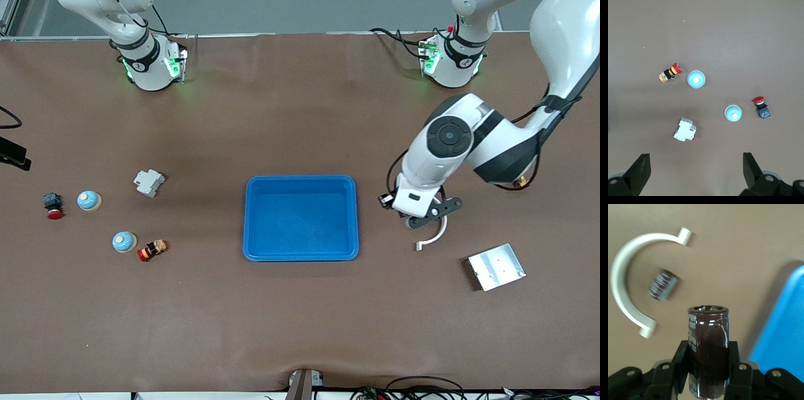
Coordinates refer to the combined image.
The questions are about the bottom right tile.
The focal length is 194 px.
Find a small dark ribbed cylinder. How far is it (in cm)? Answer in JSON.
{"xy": [663, 284], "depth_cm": 31.5}
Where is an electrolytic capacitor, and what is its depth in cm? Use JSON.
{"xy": [708, 349], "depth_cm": 13.4}
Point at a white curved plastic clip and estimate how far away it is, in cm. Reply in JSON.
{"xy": [618, 280], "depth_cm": 32.7}
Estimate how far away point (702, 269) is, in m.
0.34
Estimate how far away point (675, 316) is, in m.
0.35
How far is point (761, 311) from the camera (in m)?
0.34
